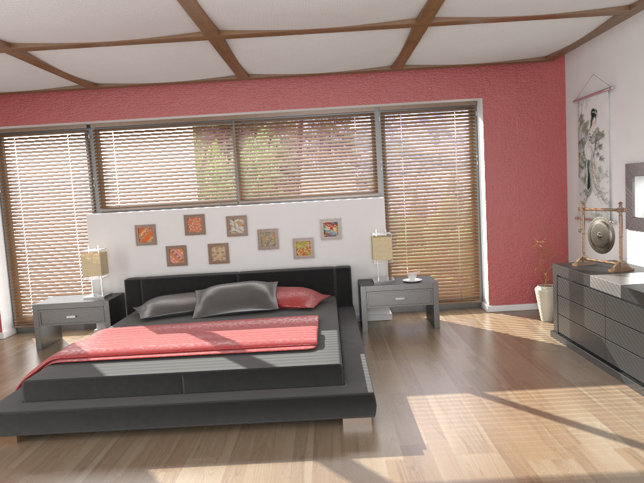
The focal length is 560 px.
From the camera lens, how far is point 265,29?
3.66 meters

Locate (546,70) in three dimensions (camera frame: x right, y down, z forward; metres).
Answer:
(2.15, -1.65, 5.36)

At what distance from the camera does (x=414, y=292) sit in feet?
16.5

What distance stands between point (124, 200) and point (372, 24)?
3.23m

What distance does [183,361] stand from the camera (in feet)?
11.2

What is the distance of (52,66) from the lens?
4281 millimetres

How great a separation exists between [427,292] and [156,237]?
2645 mm

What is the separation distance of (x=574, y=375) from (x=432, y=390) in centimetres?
97

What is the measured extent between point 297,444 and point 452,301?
3.24 meters

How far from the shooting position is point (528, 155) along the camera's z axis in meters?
5.43

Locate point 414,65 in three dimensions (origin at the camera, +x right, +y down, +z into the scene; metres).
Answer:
(0.84, -1.60, 5.07)

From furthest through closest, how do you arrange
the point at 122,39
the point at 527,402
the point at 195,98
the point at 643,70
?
the point at 195,98 → the point at 643,70 → the point at 122,39 → the point at 527,402

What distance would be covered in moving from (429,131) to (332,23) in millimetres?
2313

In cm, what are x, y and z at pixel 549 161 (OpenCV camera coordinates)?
(222, -78, 544)

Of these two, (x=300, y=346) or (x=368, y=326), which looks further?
(x=368, y=326)

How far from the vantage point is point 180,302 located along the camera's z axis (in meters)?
4.77

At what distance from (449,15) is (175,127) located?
310 cm

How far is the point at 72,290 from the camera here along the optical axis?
577 centimetres

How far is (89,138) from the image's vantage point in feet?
18.6

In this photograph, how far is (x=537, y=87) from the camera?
5371 millimetres

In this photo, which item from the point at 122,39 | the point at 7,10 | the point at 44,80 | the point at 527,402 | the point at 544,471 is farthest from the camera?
the point at 44,80

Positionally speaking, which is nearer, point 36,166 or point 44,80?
point 44,80

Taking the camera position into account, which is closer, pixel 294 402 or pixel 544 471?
pixel 544 471
